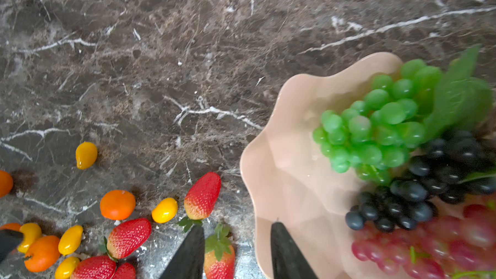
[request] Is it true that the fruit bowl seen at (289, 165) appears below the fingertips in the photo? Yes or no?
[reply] No.
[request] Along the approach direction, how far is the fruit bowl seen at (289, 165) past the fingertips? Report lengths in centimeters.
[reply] 12.8 centimeters.
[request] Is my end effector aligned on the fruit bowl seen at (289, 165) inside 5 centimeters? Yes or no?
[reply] No.
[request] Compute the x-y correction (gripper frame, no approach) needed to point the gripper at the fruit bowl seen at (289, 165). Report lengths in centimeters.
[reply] 6.7 centimeters to the right; 5.8 centimeters down.
